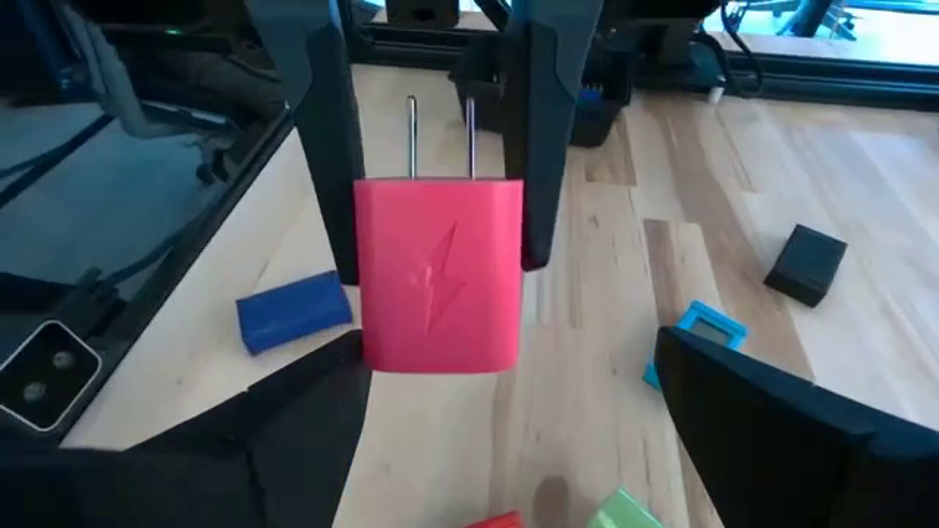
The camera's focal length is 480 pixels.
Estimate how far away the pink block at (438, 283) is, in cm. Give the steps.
Real size ≈ 3.8 cm
Opposite edges: (438, 179), (438, 371)
Size in pixels = 371 - 179 = 192 px
Depth = focal length * real size / size in pixels = 480 * 3.8 / 192 = 9.5 cm
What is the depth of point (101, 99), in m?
1.158
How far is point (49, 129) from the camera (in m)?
1.922
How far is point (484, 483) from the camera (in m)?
0.235
